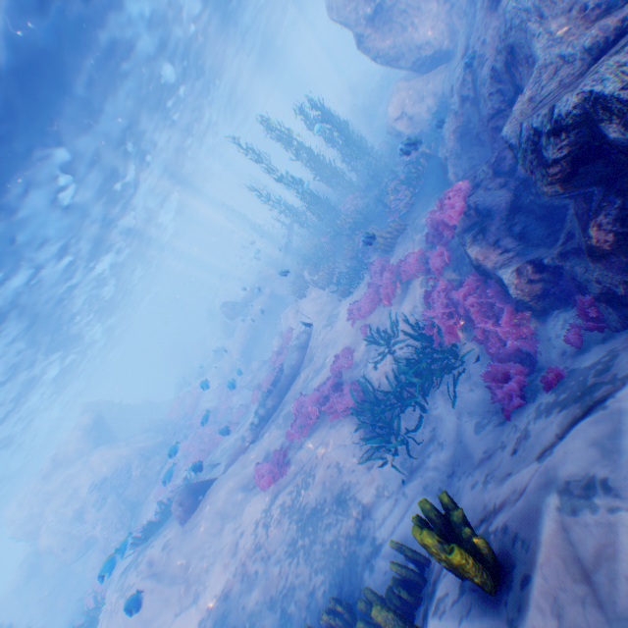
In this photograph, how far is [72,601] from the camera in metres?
21.9

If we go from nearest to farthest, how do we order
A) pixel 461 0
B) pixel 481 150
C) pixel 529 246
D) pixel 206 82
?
pixel 529 246 → pixel 481 150 → pixel 461 0 → pixel 206 82

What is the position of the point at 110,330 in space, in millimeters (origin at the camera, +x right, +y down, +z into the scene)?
(-26586, 2114, 41000)

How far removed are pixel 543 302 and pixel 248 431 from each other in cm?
1206

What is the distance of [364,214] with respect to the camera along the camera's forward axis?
1550 cm

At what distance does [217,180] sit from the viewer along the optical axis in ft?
177

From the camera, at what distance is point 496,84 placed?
7051 millimetres

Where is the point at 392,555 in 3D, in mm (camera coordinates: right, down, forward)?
(1609, 4926, 6395)

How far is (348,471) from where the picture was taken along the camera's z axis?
8828 millimetres

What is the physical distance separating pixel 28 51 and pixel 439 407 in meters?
14.0

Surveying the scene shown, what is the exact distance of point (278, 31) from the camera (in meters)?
33.3

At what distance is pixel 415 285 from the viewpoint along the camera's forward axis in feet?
34.1

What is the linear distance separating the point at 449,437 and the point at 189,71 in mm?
22769

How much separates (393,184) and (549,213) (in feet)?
28.7

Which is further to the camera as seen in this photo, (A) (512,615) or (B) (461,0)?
(B) (461,0)

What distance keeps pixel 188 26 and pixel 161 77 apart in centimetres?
270

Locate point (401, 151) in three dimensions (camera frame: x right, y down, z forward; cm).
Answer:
(267, -493, 953)

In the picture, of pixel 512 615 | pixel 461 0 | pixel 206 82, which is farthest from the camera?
pixel 206 82

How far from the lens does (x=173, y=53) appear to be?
15.3 m

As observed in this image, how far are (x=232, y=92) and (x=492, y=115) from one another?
30.3 meters

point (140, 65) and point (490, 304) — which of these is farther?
point (140, 65)

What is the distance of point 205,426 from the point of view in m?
21.8
